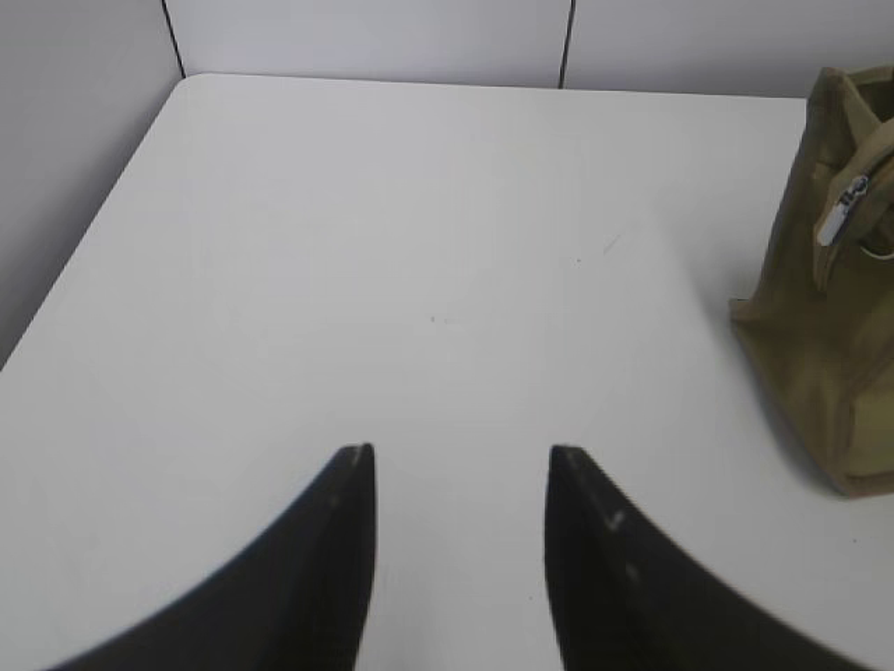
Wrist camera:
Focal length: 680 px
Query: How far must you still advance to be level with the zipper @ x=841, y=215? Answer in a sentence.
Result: In the gripper's forward direction, the gap from the tips to the zipper @ x=841, y=215 measures 227 millimeters.
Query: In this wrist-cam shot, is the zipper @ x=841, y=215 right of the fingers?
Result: yes
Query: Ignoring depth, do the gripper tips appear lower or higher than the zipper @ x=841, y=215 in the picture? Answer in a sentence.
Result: In the picture, the gripper tips appear lower than the zipper @ x=841, y=215.
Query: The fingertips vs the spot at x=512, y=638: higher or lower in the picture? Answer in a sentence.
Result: In the picture, the fingertips appear higher than the spot at x=512, y=638.
